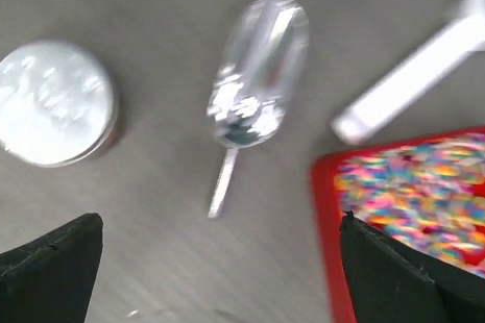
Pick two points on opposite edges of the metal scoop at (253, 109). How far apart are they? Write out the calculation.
Actual span ≈ 6.1 cm
Opposite edges: (212, 95), (282, 119)
Span in pixels = √((282 − 212)² + (119 − 95)²) = 74 px
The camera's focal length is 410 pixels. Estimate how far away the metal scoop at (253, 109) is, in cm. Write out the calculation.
Distance from the camera = focal length × actual span / span in pixels = 410 × 6.1 / 74 = 33.8 cm
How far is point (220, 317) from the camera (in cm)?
36.3
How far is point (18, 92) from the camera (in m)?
0.273
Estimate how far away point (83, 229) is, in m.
0.128
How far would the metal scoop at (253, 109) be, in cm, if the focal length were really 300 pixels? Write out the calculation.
Distance from the camera = focal length × actual span / span in pixels = 300 × 6.1 / 74 = 24.7 cm
